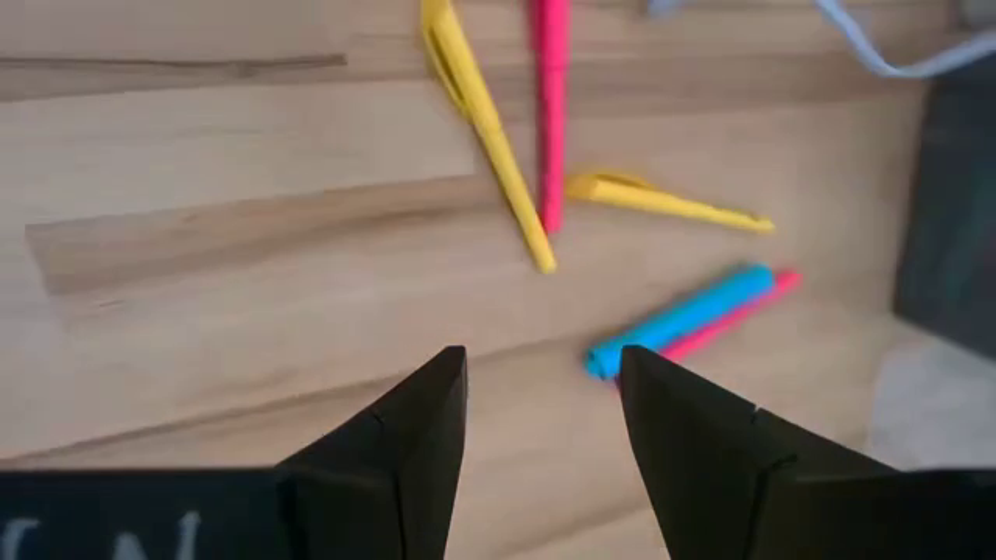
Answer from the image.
Looking across the image horizontally, which side of the gripper fingers is the yellow marker at x=447, y=45 on? -> left
Which way across the photo must the blue marker at x=749, y=285 be dragged so that it reaches the yellow marker at x=447, y=45? Answer right or left. -> left
If someone slid the blue marker at x=749, y=285 over to the yellow marker at x=447, y=45, would it travel up or down in the frame? -> up
Is it true that advancing the gripper 35 centimeters would make its fingertips undershoot the blue marker at x=749, y=285? -> no
